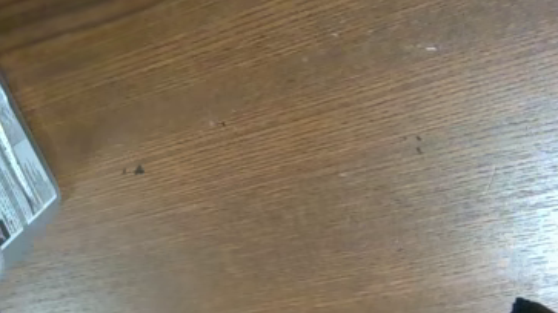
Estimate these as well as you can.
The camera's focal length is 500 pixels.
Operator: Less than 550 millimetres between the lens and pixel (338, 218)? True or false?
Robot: true
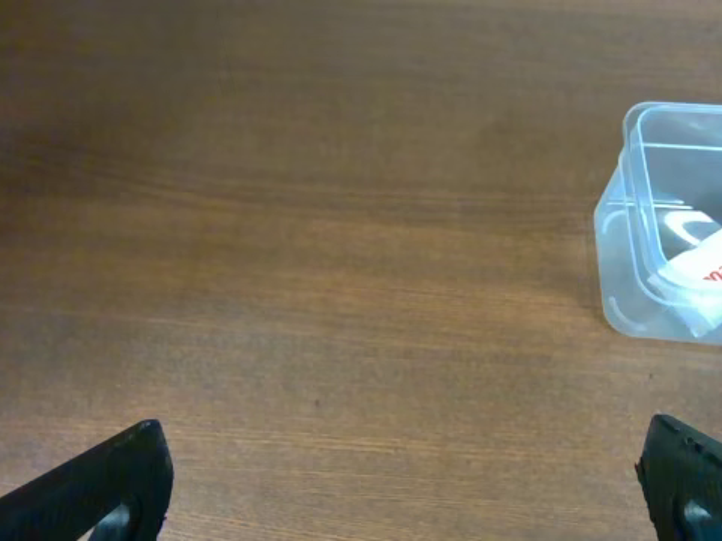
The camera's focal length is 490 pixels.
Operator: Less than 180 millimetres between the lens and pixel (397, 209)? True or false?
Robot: false
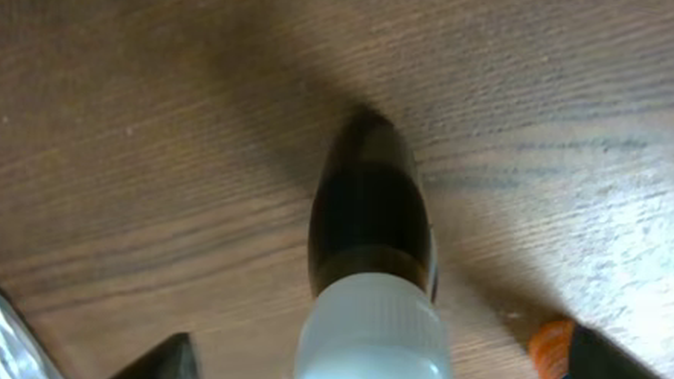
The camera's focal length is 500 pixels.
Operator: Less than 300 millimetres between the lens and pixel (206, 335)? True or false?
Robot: true
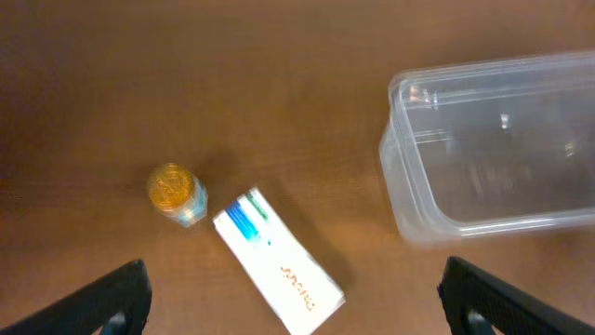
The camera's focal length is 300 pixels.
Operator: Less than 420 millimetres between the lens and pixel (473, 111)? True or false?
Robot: true
